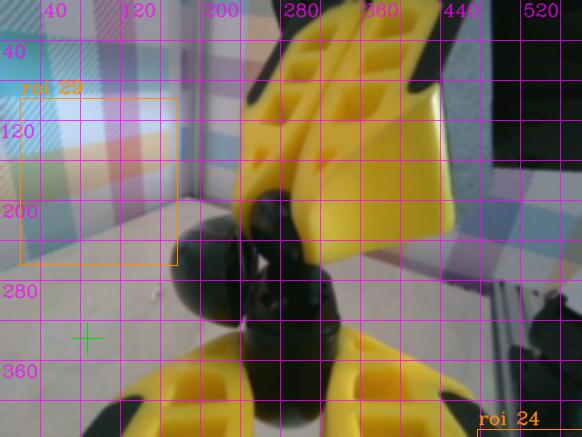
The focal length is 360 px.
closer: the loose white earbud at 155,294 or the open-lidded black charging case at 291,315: the open-lidded black charging case
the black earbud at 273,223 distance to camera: 6.8 cm
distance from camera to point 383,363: 6.8 cm
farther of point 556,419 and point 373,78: point 556,419
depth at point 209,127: 90.5 cm
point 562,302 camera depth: 37.6 cm
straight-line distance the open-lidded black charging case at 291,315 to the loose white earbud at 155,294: 52.4 cm
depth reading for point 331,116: 7.1 cm
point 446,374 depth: 46.7 cm
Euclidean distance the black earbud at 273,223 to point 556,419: 50.3 cm
